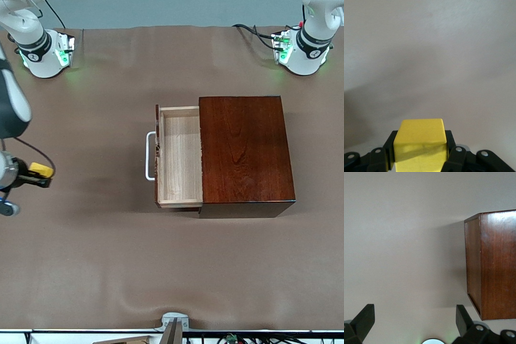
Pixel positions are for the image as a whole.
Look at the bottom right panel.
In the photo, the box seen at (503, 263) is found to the right of the gripper.
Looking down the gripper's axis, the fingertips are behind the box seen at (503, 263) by 257 mm.
